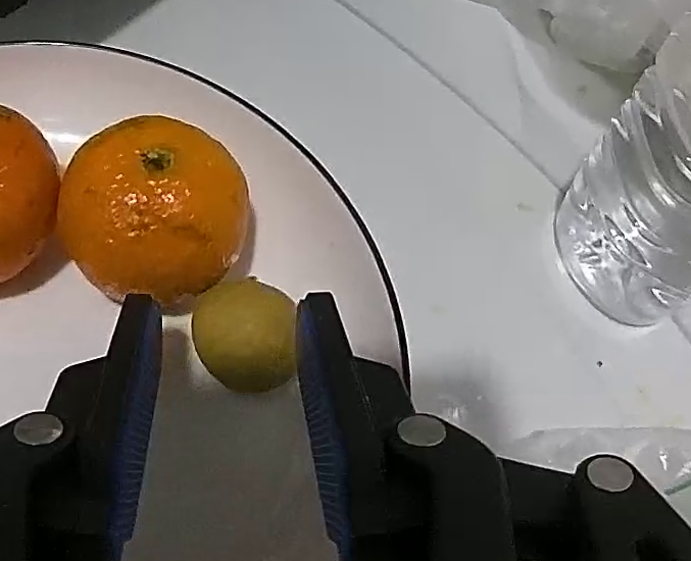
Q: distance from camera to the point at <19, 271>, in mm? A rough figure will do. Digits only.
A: 134
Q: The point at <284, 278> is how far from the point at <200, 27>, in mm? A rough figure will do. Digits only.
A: 117
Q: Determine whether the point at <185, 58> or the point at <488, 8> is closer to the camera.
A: point at <185, 58>
